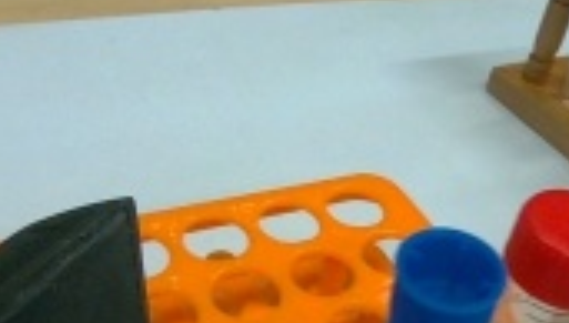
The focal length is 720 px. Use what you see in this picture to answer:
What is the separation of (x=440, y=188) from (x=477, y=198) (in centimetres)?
1.7

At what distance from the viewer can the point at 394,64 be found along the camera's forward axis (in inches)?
16.07

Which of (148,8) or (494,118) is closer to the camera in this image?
(494,118)

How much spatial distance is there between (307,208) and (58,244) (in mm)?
153

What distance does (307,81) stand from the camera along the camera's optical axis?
1.255ft

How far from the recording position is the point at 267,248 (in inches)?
8.22

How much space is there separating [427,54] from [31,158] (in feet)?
0.732

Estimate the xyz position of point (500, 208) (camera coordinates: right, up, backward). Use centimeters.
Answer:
(9.7, -2.1, -31.4)

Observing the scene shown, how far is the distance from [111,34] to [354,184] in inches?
8.05

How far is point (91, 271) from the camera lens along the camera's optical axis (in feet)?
0.255

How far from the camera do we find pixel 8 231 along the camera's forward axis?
0.275 metres

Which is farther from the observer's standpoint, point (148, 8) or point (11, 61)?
point (148, 8)

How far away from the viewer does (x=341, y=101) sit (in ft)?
1.216

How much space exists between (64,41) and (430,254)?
12.38 inches

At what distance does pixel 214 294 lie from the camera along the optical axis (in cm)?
19.5

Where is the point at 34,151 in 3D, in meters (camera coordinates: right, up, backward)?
(-0.096, 0.003, -0.312)

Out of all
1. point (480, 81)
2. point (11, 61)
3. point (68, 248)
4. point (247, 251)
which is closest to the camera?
point (68, 248)

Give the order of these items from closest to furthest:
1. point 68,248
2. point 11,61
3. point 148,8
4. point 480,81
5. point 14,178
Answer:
point 68,248 < point 14,178 < point 11,61 < point 480,81 < point 148,8

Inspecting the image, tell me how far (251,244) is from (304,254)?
0.015m

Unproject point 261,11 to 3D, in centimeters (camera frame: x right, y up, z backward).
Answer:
(-1.1, 8.8, -44.1)

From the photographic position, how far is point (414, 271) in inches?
3.98

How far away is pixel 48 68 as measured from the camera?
36.2cm

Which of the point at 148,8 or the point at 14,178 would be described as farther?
the point at 148,8
